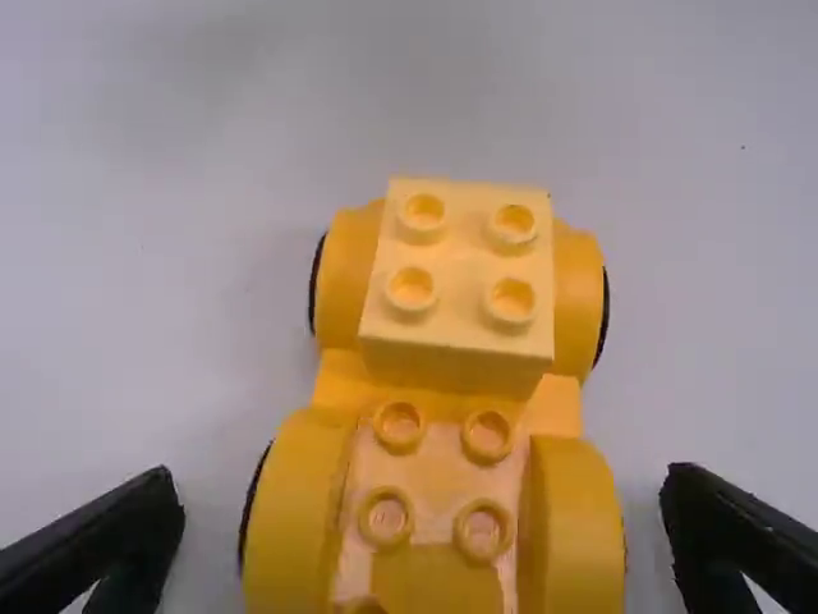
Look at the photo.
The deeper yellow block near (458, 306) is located 0.04 m from the end effector's fingertips.
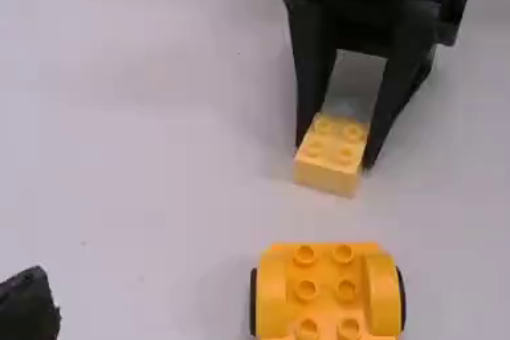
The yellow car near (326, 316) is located 0.12 m from the end effector's fingertips.
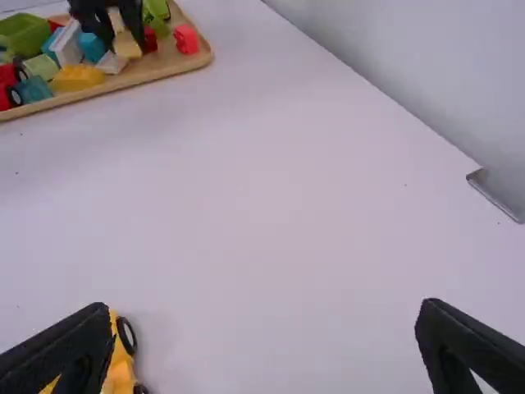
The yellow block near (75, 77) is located 0.45 m from the end effector's fingertips.
